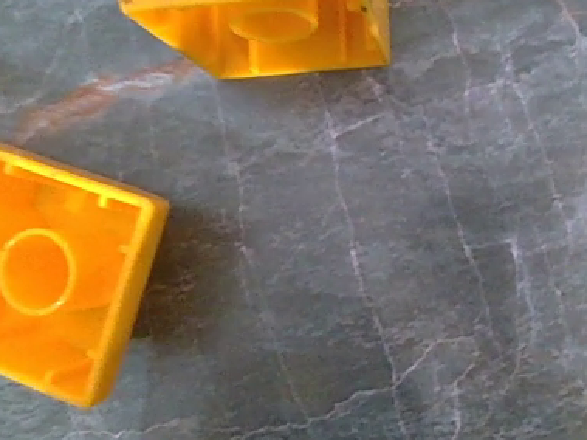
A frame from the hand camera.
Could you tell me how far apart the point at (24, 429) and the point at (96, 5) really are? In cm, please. 8.0 centimetres
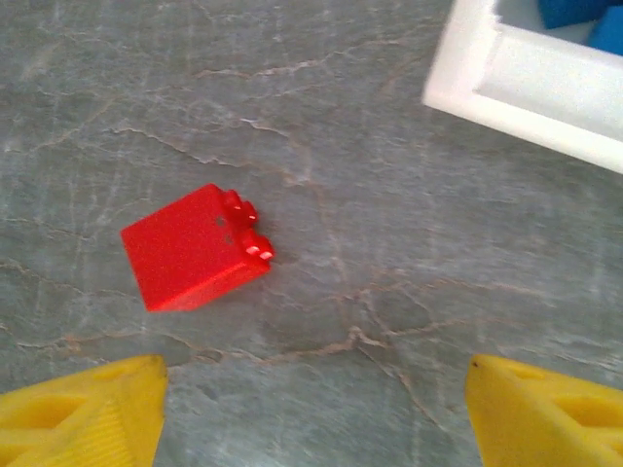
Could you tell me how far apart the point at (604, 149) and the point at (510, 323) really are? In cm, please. 6.4 centimetres
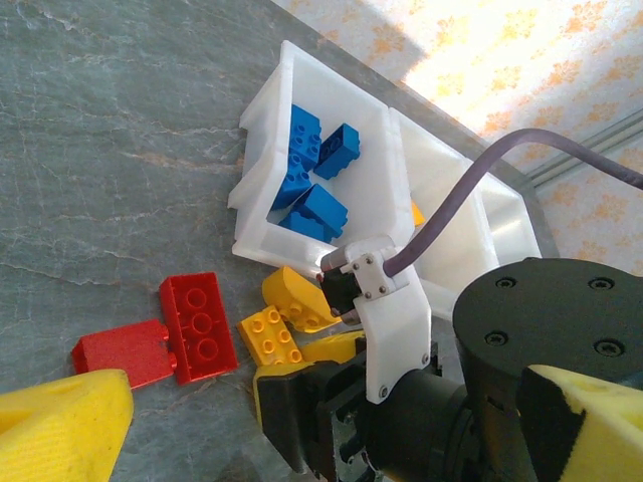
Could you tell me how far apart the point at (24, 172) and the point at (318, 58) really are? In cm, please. 37.7 centimetres
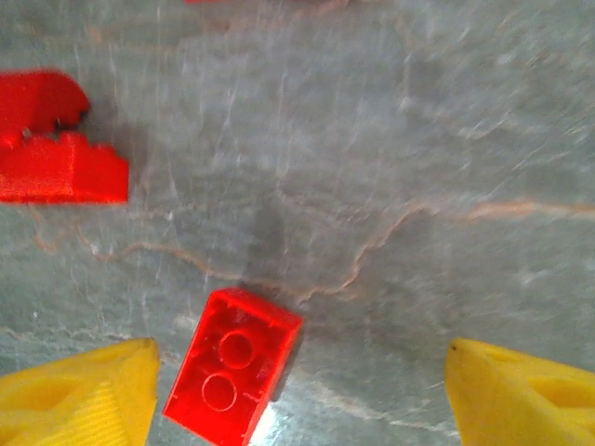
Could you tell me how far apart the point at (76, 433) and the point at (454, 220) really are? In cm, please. 12.5 centimetres
